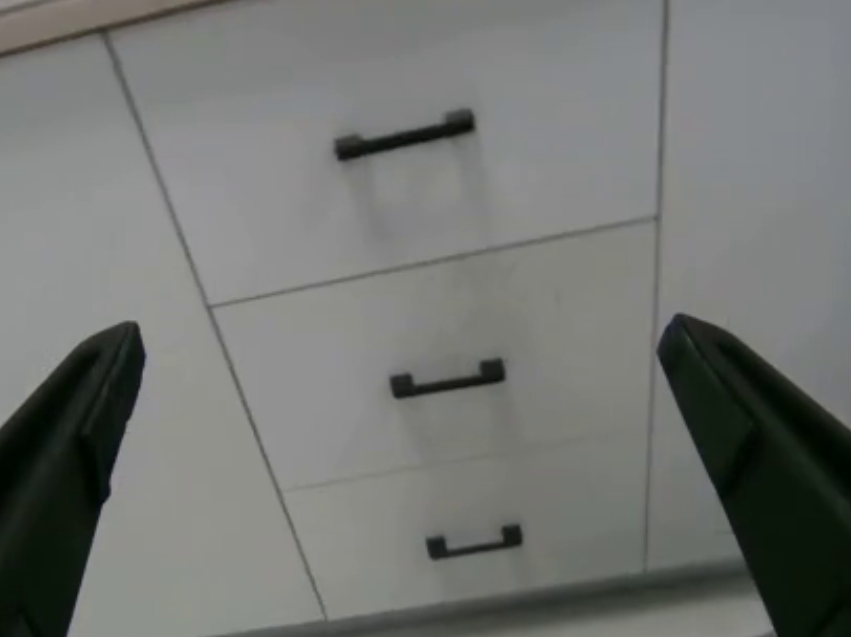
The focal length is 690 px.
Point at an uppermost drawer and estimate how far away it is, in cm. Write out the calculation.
Location: (265, 78)
Edges: (161, 166), (658, 65)
Span in pixels = sqrt((658 - 161)^2 + (166 - 65)^2) = 507 px
Actual span ≈ 37.1 cm
Distance from the camera = focal length * actual span / span in pixels = 690 * 37.1 / 507 = 50.5 cm
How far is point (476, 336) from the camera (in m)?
0.605
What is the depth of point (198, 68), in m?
0.483
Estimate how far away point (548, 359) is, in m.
0.621
